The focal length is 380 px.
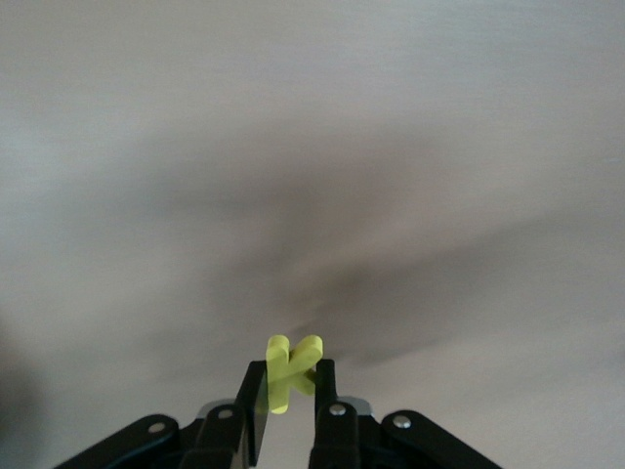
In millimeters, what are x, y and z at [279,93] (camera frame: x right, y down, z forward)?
(-13, -53, 137)

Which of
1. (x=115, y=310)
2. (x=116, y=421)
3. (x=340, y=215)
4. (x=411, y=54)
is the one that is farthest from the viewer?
(x=116, y=421)

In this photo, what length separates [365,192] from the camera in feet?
0.485

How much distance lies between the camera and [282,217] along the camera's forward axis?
154mm

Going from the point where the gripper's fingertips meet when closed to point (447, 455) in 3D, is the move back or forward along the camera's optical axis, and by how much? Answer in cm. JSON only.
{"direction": "back", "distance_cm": 7.0}

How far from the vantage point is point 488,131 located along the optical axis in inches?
5.37

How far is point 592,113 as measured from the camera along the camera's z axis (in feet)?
0.433

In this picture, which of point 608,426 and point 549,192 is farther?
point 608,426

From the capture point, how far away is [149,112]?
5.60 inches

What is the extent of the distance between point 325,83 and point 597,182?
0.107 meters

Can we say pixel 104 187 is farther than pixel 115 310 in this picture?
No

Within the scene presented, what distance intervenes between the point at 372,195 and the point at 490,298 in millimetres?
68

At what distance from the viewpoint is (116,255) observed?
165 mm

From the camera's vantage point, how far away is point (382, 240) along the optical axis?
0.155 meters

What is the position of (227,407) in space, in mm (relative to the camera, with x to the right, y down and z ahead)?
(-28, 54, 119)

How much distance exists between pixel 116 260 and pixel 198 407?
0.285 feet

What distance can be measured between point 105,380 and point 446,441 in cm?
17.0

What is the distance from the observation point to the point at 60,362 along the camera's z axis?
0.190 m

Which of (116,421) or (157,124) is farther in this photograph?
(116,421)

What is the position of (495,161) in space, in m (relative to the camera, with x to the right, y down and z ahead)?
(0.067, -0.029, 0.140)

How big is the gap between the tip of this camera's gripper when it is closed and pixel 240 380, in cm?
3.5

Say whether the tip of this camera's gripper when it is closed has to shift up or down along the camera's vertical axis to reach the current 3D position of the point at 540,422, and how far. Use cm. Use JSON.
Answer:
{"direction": "down", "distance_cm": 2.7}

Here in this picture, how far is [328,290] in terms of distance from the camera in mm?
165

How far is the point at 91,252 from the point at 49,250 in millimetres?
19

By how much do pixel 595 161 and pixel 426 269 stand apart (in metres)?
0.073

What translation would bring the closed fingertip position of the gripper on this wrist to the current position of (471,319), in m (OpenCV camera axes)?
(0.078, -0.027, 0.001)

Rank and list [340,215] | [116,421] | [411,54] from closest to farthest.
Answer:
[411,54] < [340,215] < [116,421]
